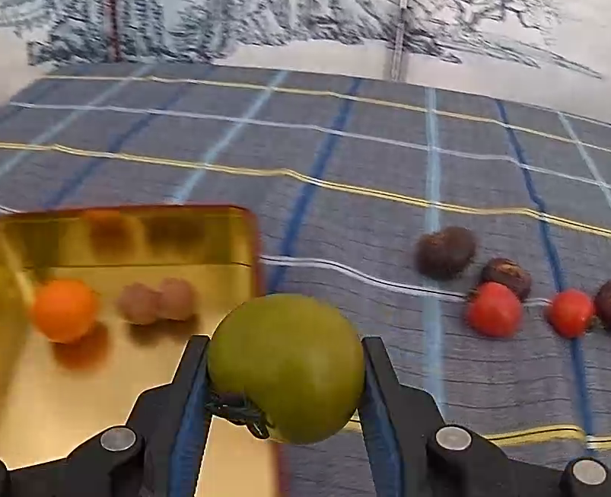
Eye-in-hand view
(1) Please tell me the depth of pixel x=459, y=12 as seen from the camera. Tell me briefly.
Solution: The distance from the camera to pixel x=459, y=12 is 26.3 inches.
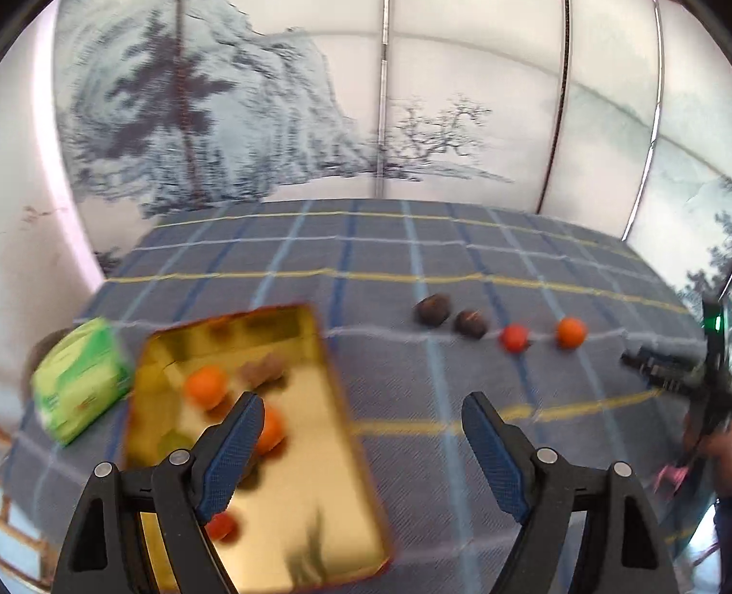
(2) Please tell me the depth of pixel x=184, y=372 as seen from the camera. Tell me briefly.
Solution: The distance from the camera to pixel x=184, y=372 is 10.0 inches.
